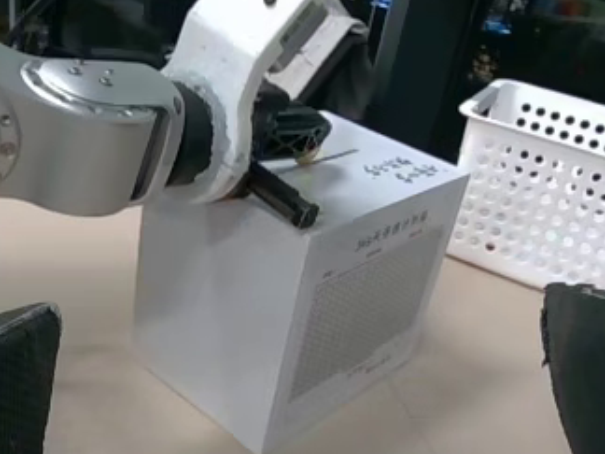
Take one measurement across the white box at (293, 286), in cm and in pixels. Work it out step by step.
Real size: about 21.1 cm
Endpoints: (144, 360), (457, 206)
Apparent size = sqrt((457 - 144)^2 + (360 - 206)^2) = 349 px
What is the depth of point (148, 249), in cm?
42.7
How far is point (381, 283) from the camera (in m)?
0.408
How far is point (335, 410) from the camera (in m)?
0.438
